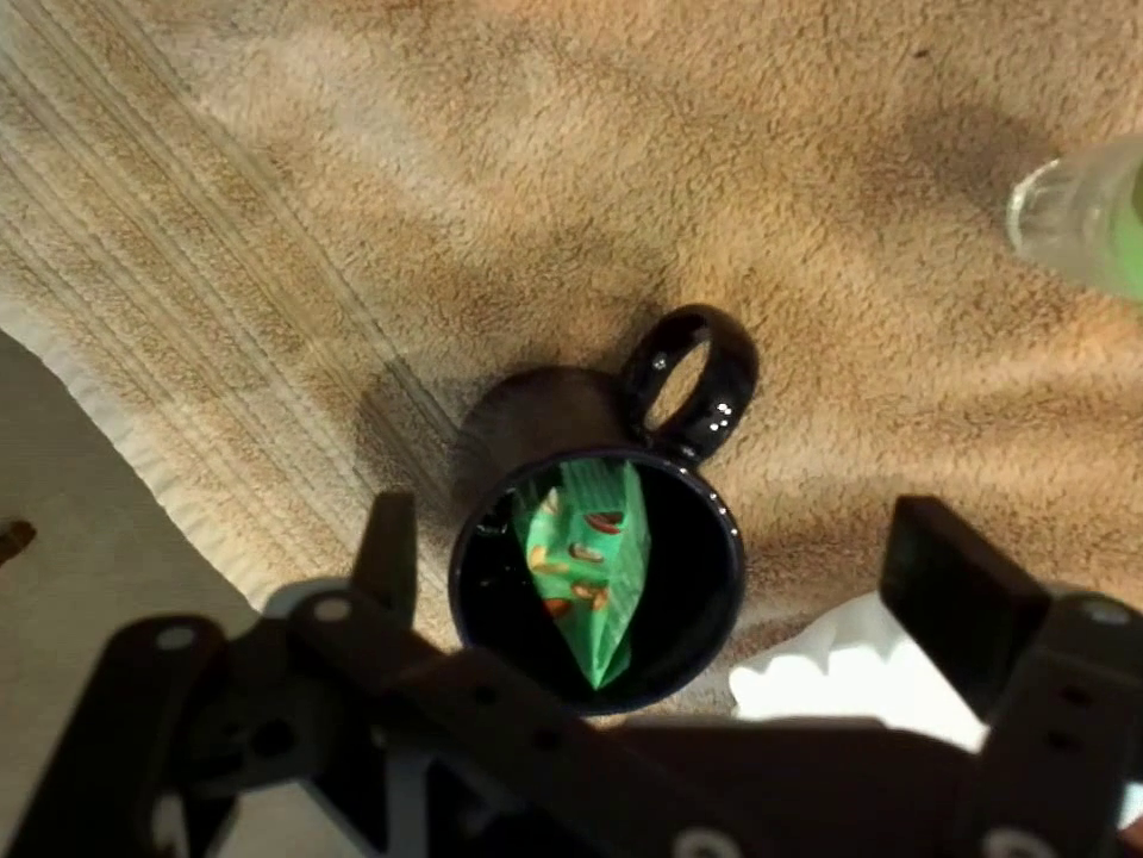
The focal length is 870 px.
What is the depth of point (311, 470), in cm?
33.0
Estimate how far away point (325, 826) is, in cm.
131.8
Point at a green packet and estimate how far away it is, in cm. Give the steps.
Pixel: (579, 508)
Opposite edges: (535, 583), (645, 563)
Size in pixels = sqrt((645 - 535)**2 + (583 - 563)**2) = 112 px
Physical size ~ 3.5 cm
Depth = focal length * physical size / size in pixels = 870 * 3.5 / 112 = 27.2 cm
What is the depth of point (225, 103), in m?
0.289
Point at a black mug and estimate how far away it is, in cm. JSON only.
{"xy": [563, 412], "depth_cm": 26.5}
